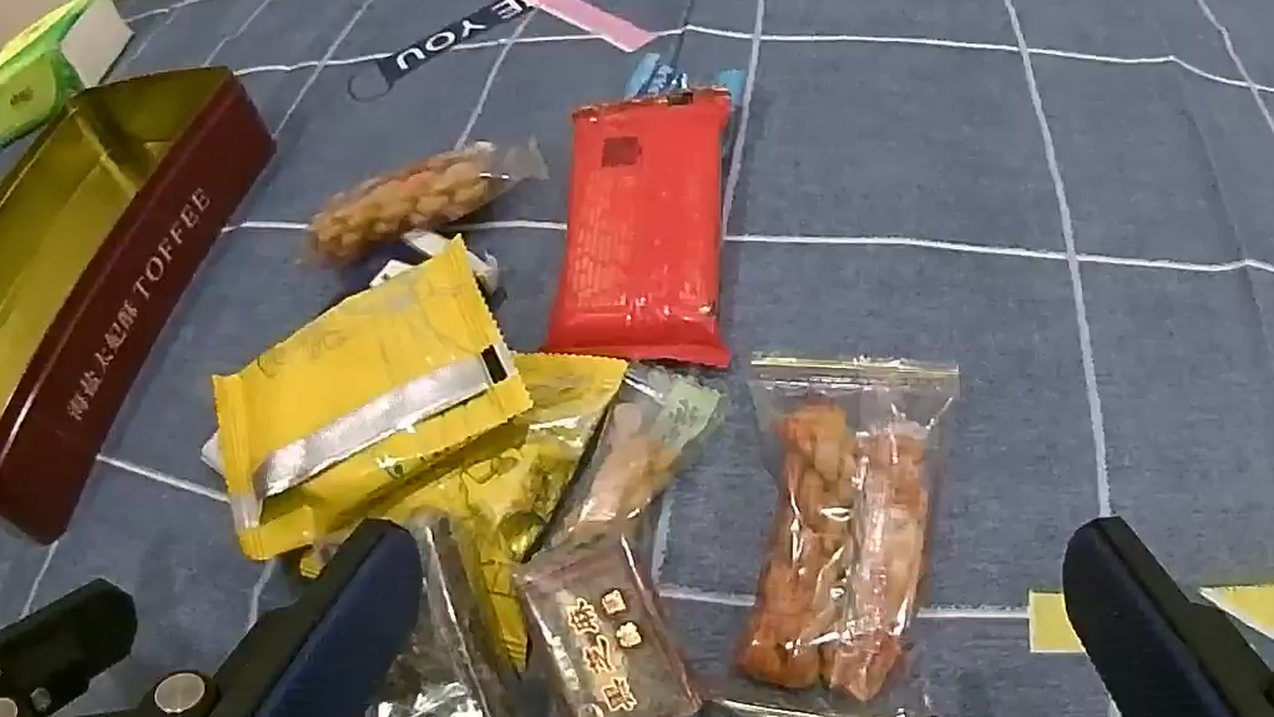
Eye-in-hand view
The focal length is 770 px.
Should a person facing the camera turn right to look at the dark red toffee tin at (122, 291)? Answer in JSON.
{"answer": "yes"}
If x increases rightward in the image, is the image x of the red packet at (642, 240) minus the image x of the yellow packet at (372, 392) positive or negative? Answer in JSON.
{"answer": "positive"}
